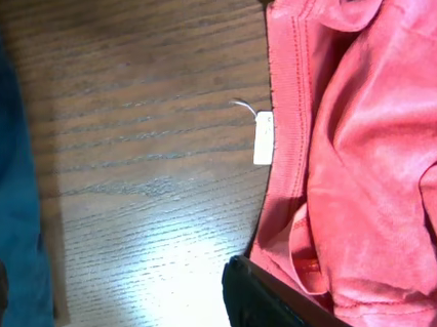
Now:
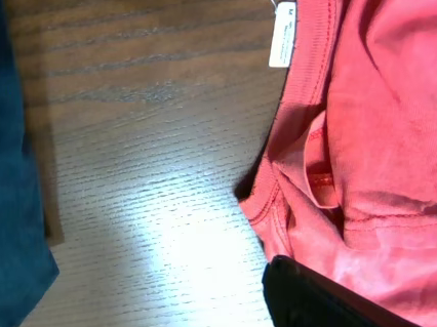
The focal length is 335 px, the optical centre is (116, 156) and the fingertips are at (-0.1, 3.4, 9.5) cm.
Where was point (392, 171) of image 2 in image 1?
[372, 260]
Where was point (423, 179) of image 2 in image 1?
[401, 268]
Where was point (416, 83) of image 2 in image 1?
[382, 181]
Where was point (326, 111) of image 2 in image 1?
[307, 203]
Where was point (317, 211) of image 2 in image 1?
[308, 296]
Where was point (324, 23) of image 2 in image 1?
[298, 129]
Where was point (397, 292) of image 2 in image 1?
out of view
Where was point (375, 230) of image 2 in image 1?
[363, 317]
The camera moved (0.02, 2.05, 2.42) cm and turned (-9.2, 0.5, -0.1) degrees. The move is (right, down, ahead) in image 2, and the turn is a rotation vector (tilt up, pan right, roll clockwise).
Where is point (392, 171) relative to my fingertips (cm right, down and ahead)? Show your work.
Match in image 1: (372, 260)
Lens distortion: small
Corrected for the turn = (372, 260) rotated by (9.2, -0.5, 0.1) degrees = (358, 203)
Shift in x = 358 - 392 = -34 px
Pixels from centre = 358 - 116 = 242 px
Depth = (focal length * move right - pixels from centre * move ahead) / shift = (335 * 0.02 - 242 * 2.42) / (-34) = (6.7 - 585.64) / (-34) = -578.94 / (-34) = 17.0 cm
Right of the camera ≈ 14.2 cm
Down from the camera ≈ 0.8 cm
Offset = (right, down, depth) - fingertips = (14.2, 0.8, 17.0) - (-0.1, 3.4, 9.5) = (14.3, -2.6, 7.5) cm
Is that point where the fingertips would close? no
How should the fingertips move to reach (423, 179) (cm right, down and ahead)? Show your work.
Match in image 1: (401, 268)
Lens distortion: small
Corrected for the turn = (401, 268) rotated by (9.2, -0.5, 0.1) degrees = (385, 211)
Shift in x = 385 - 423 = -38 px
Pixels from centre = 385 - 116 = 269 px
Depth = (focal length * move right - pixels from centre * move ahead) / shift = (335 * 0.02 - 269 * 2.42) / (-38) = (6.7 - 650.98) / (-38) = -644.28 / (-38) = 17.0 cm
Right of the camera ≈ 15.8 cm
Down from the camera ≈ 1.2 cm
Offset = (right, down, depth) - fingertips = (15.8, 1.2, 17.0) - (-0.1, 3.4, 9.5) = (15.9, -2.2, 7.5) cm
Is that point where the fingertips would close? no
